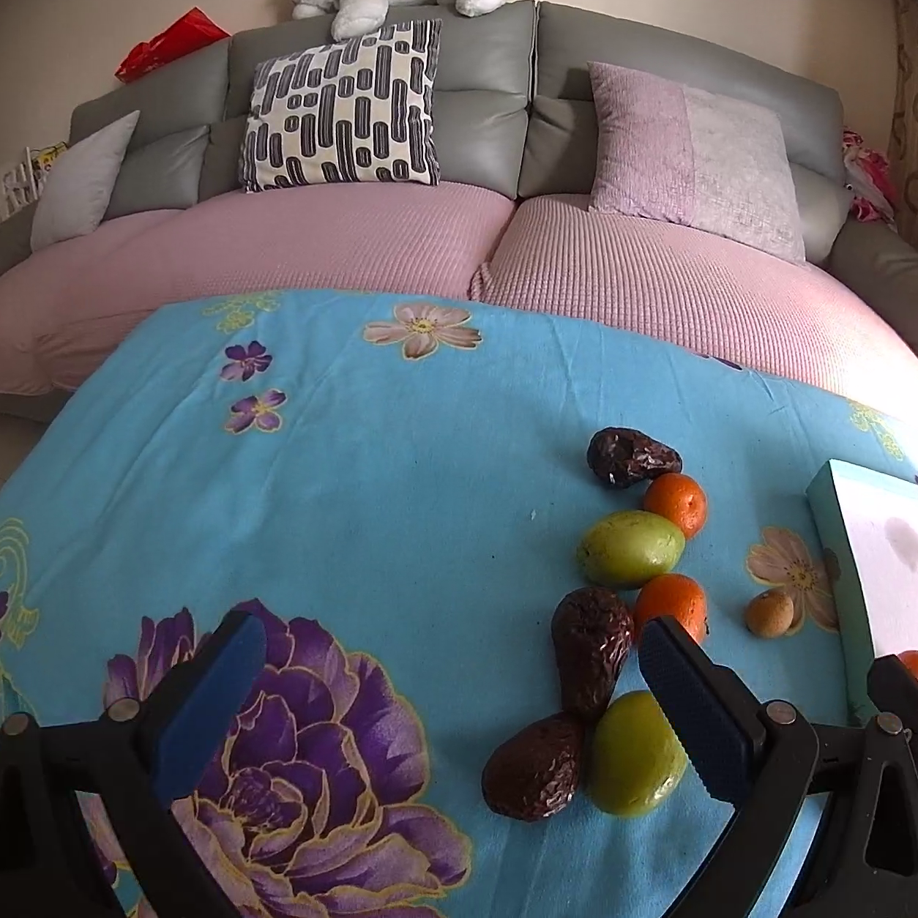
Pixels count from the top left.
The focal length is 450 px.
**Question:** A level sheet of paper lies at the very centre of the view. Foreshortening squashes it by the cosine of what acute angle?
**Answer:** roughly 42°

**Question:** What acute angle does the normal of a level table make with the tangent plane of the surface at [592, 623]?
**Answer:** roughly 69°

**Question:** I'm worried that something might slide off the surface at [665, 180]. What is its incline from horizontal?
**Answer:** roughly 59°

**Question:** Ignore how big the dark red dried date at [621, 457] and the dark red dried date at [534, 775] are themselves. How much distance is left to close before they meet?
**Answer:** roughly 0.126m

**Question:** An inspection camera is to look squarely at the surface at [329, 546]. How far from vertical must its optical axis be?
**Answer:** roughly 0°

